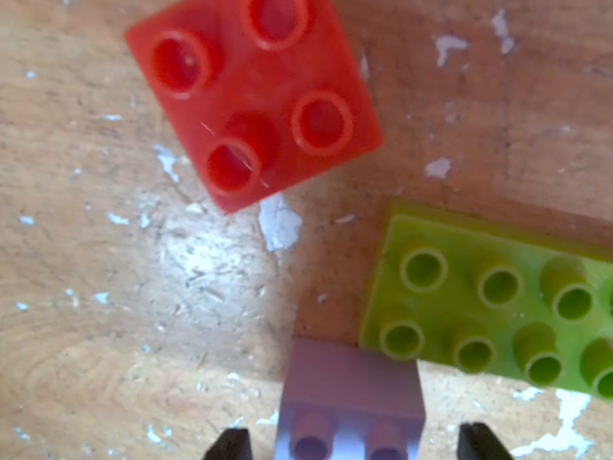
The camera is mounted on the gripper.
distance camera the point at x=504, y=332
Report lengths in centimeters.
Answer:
9.0 centimeters
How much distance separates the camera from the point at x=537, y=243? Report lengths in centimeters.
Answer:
8.6 centimeters
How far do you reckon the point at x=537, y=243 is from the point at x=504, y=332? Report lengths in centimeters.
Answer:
2.0 centimeters
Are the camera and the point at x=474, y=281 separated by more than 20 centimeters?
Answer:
No
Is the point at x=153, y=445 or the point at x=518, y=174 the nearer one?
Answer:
The point at x=518, y=174
